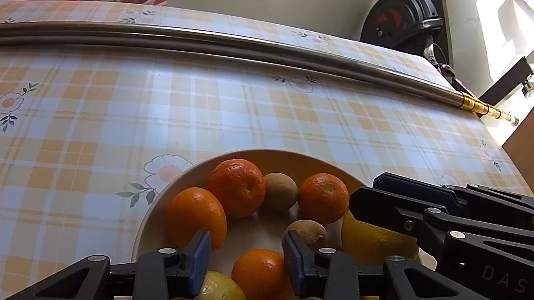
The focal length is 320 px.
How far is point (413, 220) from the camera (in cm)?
14.1
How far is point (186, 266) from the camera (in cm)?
10.5
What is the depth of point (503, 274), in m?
0.088
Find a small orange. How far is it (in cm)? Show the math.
Pixel: (195, 208)
Edge pixels: (165, 218), (226, 218)
Size in pixels = 226 - 165 = 61 px
Real size ≈ 3.5 cm
Depth = focal length * real size / size in pixels = 320 * 3.5 / 61 = 18.4 cm
